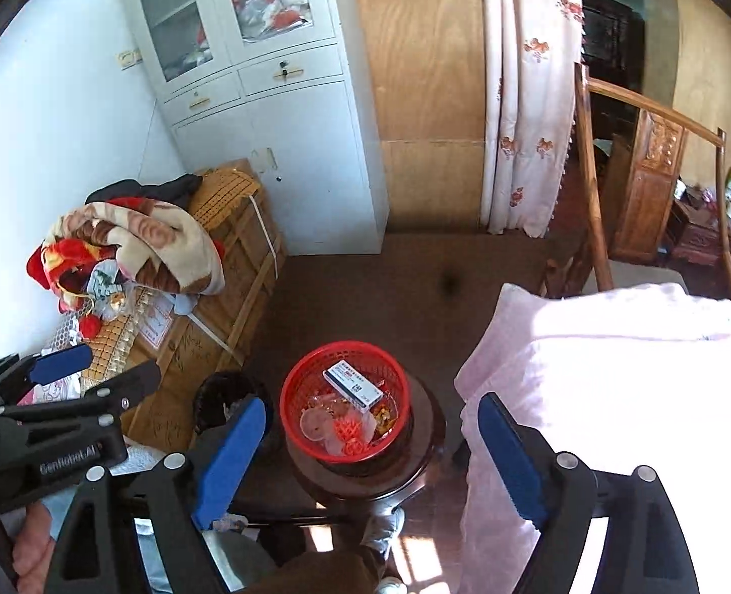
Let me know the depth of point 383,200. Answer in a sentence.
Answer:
From the lens, point 383,200 is about 154.5 cm away.
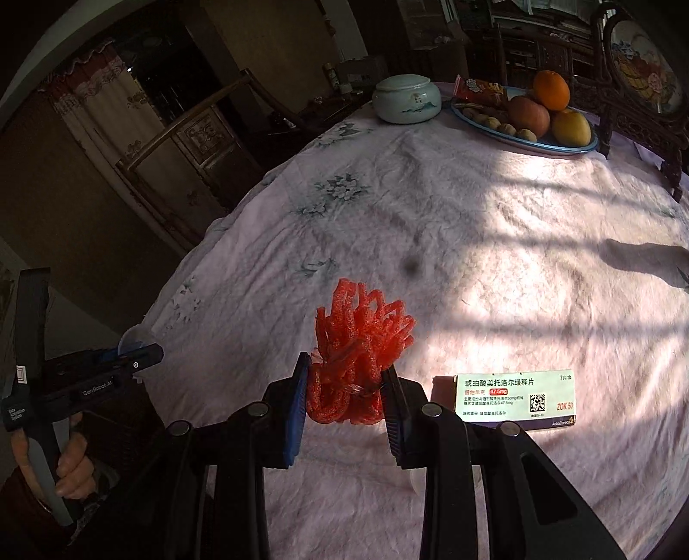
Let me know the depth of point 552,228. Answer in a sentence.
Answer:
From the lens, point 552,228 is about 22.2 cm away.
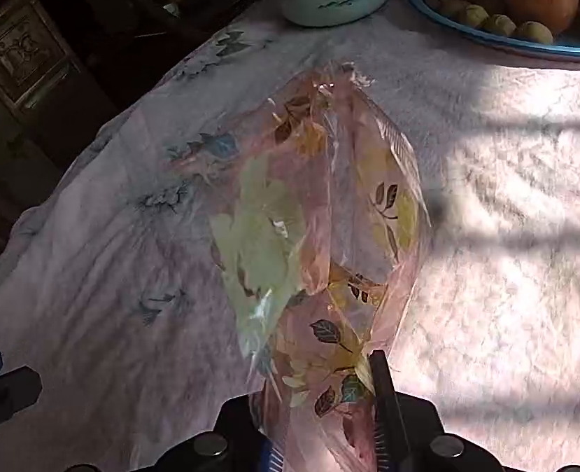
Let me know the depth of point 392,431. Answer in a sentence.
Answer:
From the lens, point 392,431 is about 8.0 cm away.
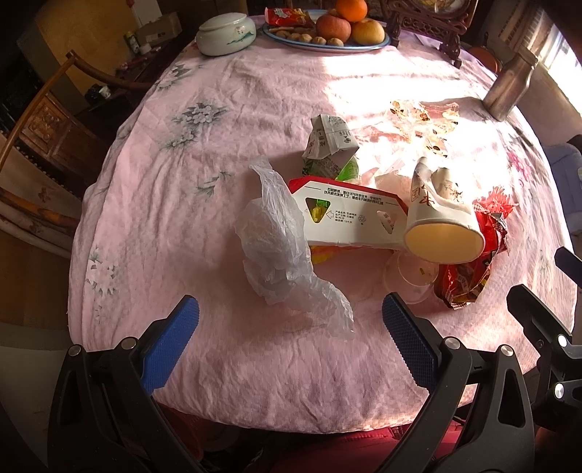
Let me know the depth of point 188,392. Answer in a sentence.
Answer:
From the lens, point 188,392 is about 16.6 cm away.
